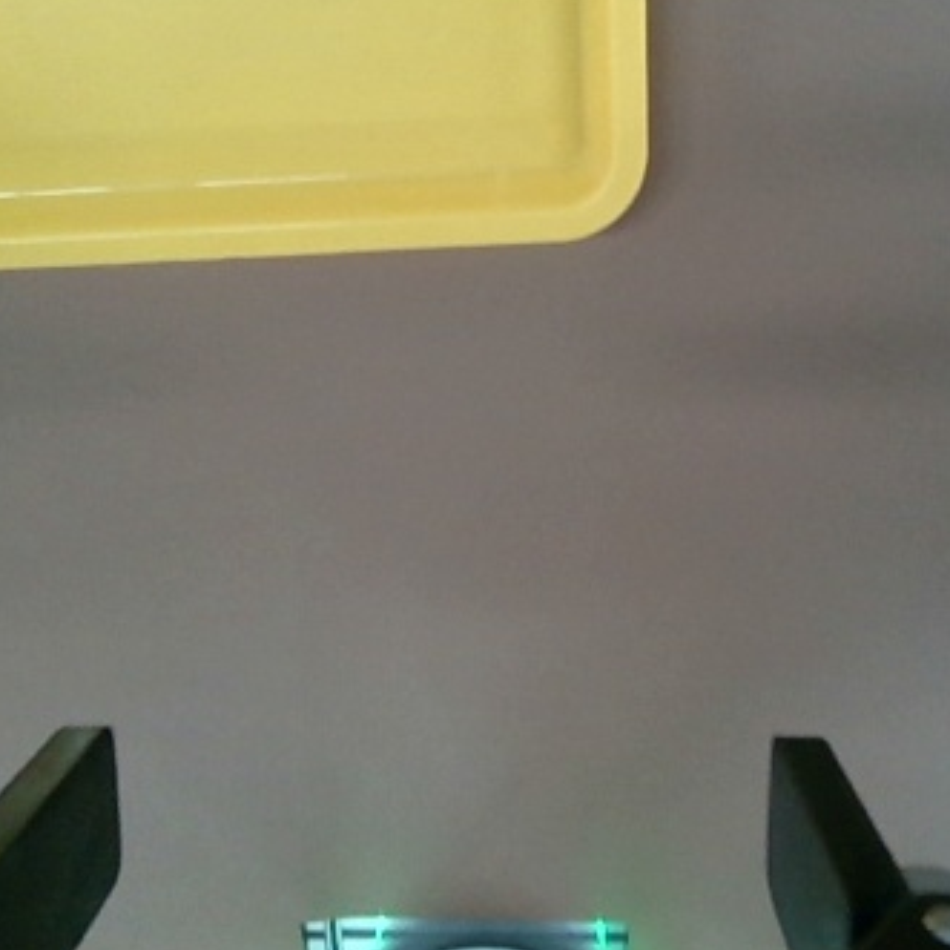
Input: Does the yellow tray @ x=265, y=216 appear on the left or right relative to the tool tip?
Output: I'd say left.
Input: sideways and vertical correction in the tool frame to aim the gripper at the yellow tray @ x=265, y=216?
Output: Move the gripper 10 cm to the left and 8 cm up.
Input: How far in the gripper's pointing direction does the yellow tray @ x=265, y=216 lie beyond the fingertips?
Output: About 32 cm, forward only.
